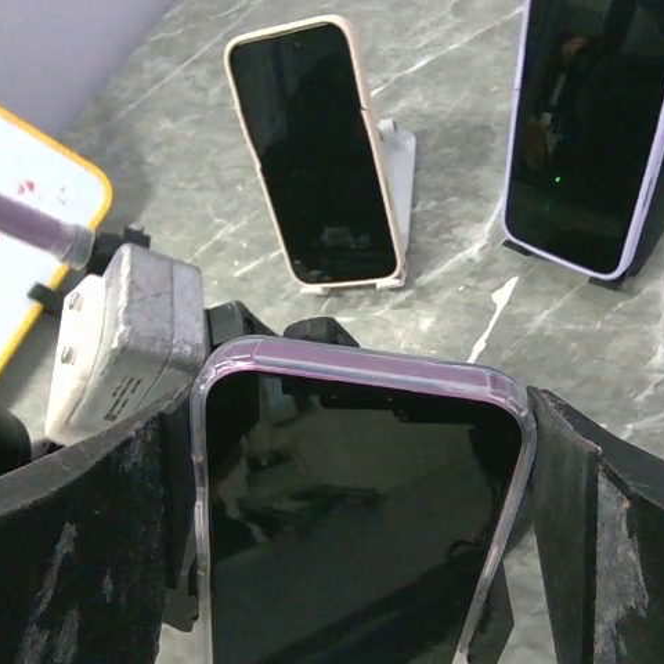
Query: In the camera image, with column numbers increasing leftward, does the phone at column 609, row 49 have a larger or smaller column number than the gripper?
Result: Smaller
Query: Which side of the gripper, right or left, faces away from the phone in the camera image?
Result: Left
